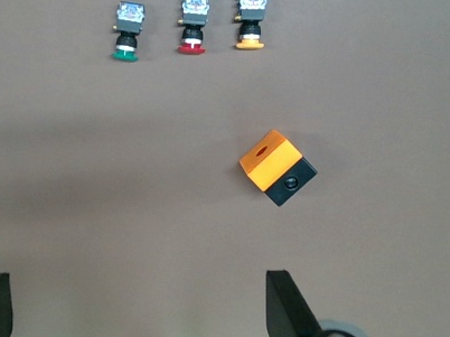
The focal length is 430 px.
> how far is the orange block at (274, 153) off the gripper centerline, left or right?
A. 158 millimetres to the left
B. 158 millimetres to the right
B. 158 millimetres to the right
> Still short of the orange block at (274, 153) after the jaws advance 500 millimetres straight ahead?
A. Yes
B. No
B. No
